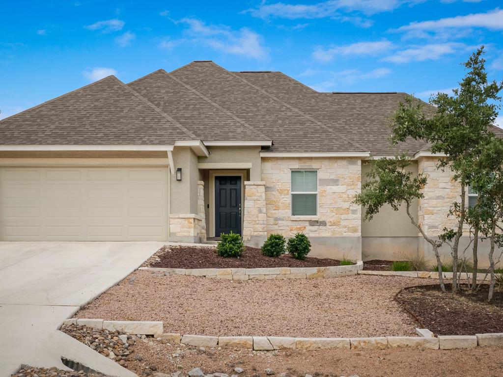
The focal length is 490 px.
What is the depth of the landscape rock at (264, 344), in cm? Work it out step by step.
Opposite edges: (253, 346), (273, 346)
Actual size ≈ 26.8 cm
Apparent size = 273 - 253 = 20 px
Depth = focal length · actual size / apparent size = 490 · 26.8 / 20 = 656.6 cm
